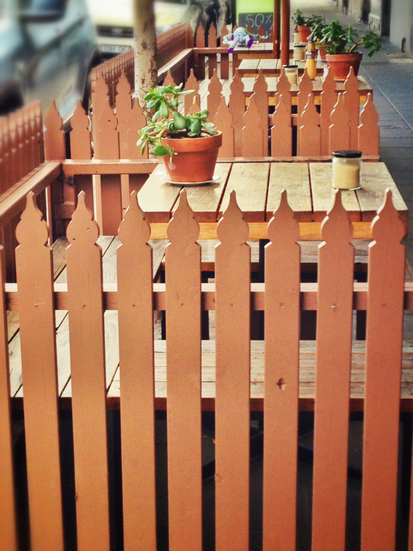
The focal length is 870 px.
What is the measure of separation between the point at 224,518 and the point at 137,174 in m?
2.78

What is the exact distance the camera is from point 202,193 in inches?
149

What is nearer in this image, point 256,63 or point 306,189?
point 306,189

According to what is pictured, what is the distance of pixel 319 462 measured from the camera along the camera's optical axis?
254 centimetres

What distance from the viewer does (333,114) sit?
5070 mm

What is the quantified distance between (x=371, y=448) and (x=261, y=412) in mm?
1417

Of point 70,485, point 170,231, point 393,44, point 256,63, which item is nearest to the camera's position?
point 170,231

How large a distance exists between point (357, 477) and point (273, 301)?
1.39 meters

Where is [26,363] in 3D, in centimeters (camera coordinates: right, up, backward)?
(-53, -26, -258)

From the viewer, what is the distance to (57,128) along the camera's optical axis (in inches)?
192

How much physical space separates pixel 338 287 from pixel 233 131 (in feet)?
9.33

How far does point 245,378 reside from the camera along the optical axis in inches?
99.1

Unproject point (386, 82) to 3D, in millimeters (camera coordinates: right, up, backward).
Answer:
(3335, 3582, -16156)

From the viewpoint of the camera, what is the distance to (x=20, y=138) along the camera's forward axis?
4336mm

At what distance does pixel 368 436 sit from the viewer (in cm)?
253

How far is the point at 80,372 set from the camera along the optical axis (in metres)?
2.58

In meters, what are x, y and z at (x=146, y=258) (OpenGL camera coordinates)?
(-0.17, 0.05, -2.47)

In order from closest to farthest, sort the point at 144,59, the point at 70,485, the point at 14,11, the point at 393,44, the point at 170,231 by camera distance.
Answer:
the point at 170,231 < the point at 70,485 < the point at 144,59 < the point at 14,11 < the point at 393,44

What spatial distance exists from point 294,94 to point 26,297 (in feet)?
16.8

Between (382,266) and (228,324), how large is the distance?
462 millimetres

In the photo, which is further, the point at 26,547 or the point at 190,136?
the point at 190,136

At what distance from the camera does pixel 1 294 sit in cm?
252

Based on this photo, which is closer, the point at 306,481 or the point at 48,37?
the point at 306,481
